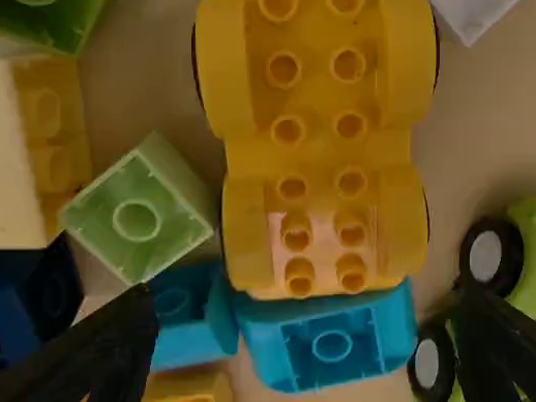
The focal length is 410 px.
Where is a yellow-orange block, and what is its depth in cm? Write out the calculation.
Location: (27, 150)
Endpoints: (27, 57), (27, 248)
Size in the image = 248 − 57 = 191 px
Physical size ≈ 4.9 cm
Distance = focal length × physical size / size in the image = 410 × 4.9 / 191 = 10.5 cm
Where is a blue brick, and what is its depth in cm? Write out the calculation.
Location: (314, 344)
Endpoints: (248, 345), (415, 332)
Size in the image = √((415 − 248)² + (345 − 332)²) = 168 px
Physical size ≈ 5.7 cm
Distance = focal length × physical size / size in the image = 410 × 5.7 / 168 = 13.9 cm
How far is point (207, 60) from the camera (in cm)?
9.3
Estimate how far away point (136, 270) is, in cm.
12.0
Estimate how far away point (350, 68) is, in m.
0.102
